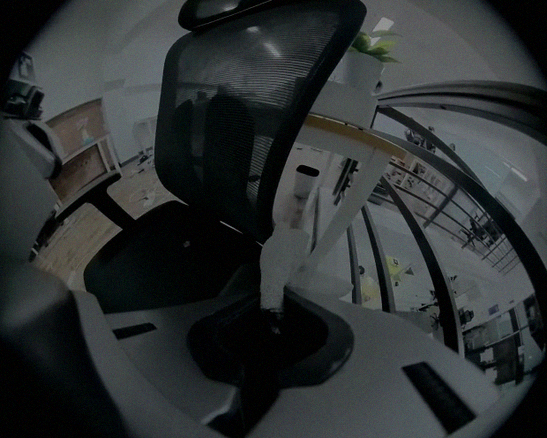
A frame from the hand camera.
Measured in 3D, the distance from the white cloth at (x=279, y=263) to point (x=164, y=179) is 18.6 inches.
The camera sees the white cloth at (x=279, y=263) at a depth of 4.2 inches.
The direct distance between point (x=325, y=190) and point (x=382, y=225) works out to 26.0 inches.
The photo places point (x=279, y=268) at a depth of 4.1 inches.
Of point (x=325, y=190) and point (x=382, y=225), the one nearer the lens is point (x=382, y=225).
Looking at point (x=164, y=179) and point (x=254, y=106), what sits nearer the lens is point (x=254, y=106).
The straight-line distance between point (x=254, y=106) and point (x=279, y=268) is 8.9 inches.
